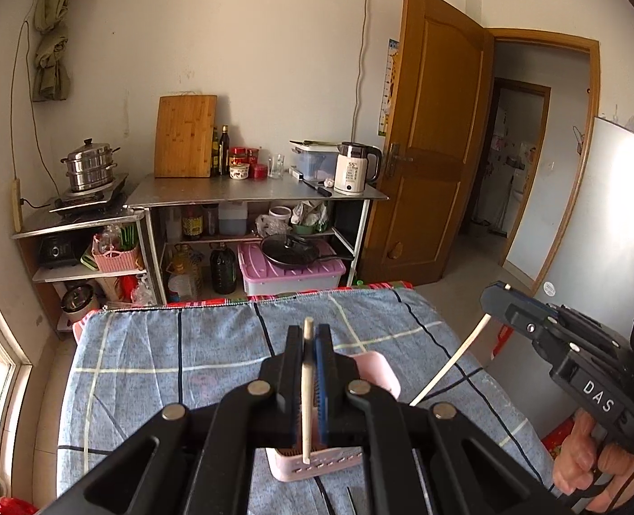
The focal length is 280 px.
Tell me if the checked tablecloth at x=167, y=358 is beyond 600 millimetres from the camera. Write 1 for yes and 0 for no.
0

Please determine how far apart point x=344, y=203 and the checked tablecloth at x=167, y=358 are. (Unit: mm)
1381

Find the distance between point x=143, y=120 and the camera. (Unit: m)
1.102

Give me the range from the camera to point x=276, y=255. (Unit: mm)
1346

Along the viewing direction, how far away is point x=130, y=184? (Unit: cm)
122.0

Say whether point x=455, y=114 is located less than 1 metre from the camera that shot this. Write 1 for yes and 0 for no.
0

